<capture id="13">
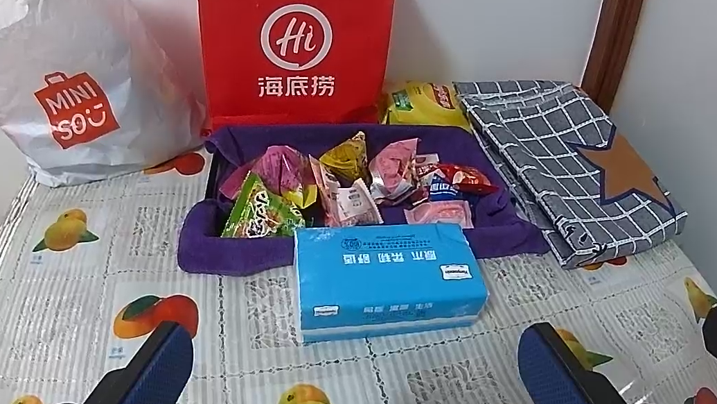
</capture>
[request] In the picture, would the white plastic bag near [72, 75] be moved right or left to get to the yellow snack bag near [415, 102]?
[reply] right
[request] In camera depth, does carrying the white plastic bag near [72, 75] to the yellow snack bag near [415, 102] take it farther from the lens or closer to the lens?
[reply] farther
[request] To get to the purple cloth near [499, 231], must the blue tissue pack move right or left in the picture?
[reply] right
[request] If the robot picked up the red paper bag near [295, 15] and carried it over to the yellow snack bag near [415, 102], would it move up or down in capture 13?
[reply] down
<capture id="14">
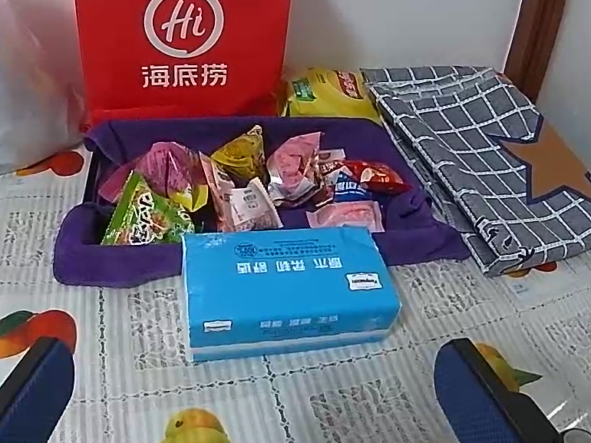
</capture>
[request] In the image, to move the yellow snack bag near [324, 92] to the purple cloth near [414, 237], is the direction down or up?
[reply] down
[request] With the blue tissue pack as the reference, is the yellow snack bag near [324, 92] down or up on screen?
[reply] up
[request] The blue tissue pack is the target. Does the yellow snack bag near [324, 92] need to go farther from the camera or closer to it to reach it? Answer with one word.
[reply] closer
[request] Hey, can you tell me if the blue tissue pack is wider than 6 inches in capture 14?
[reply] no
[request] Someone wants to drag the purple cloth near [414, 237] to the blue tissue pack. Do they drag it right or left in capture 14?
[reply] left
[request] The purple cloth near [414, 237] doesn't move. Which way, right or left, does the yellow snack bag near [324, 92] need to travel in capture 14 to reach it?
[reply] right
